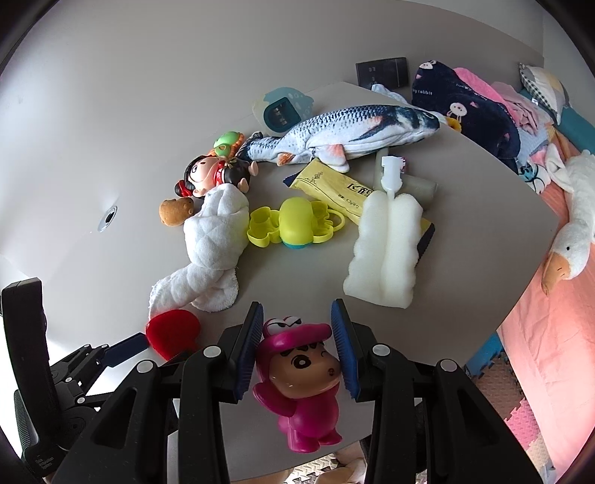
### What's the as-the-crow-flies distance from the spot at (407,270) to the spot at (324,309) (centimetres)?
Approximately 6.7 centimetres.

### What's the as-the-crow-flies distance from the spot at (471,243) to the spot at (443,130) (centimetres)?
Approximately 19.4 centimetres.

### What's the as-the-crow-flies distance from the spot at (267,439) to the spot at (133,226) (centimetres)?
Approximately 34.5 centimetres.

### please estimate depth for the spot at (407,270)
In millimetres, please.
Close to 141 millimetres.

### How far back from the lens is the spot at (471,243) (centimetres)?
Close to 16.3 centimetres.

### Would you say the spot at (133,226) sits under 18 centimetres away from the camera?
No

